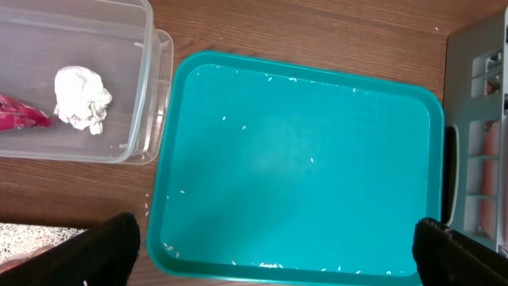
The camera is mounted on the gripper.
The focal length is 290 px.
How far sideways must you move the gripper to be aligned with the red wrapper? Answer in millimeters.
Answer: Left by 313 millimetres
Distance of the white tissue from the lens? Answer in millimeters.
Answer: About 348 millimetres
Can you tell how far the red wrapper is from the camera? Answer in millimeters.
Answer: About 341 millimetres
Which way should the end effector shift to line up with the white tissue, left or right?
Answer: Left
